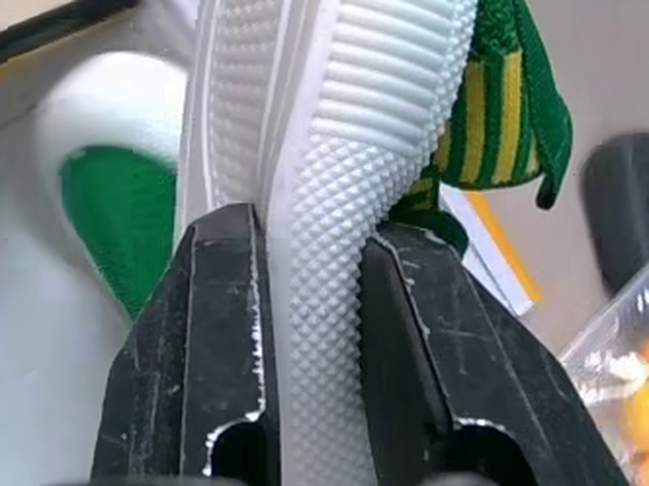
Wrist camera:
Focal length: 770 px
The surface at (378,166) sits 0.085 meters from the camera.
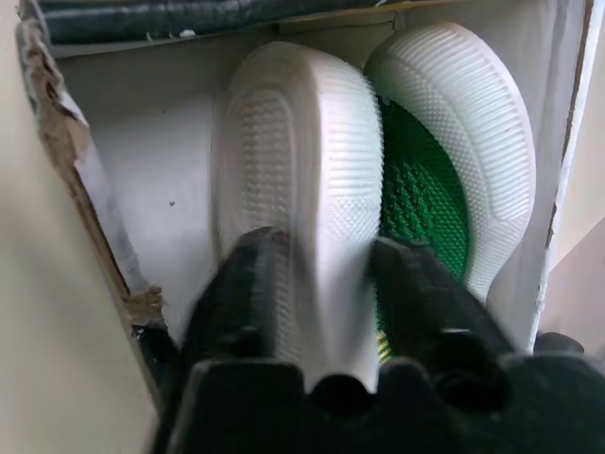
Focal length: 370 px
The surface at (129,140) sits 0.117 meters from the camera.
